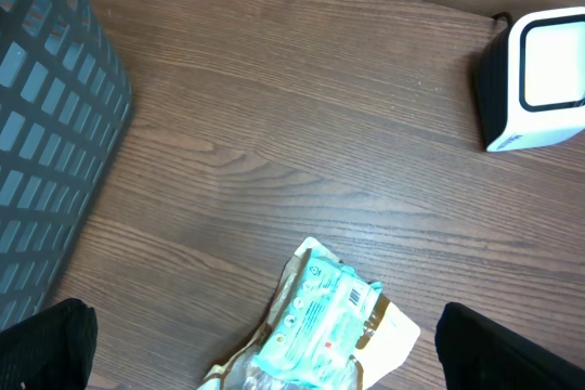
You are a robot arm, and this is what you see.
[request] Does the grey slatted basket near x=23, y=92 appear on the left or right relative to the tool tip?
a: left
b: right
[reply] a: left
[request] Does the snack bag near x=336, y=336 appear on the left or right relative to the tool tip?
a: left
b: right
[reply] b: right
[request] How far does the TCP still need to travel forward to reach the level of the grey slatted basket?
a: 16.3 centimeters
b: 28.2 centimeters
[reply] a: 16.3 centimeters
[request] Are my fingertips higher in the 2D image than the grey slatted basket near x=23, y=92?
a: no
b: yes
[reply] a: no
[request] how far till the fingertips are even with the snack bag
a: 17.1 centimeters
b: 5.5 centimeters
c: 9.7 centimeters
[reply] a: 17.1 centimeters
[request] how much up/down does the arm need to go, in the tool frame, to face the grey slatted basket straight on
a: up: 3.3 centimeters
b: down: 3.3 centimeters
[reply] a: up: 3.3 centimeters
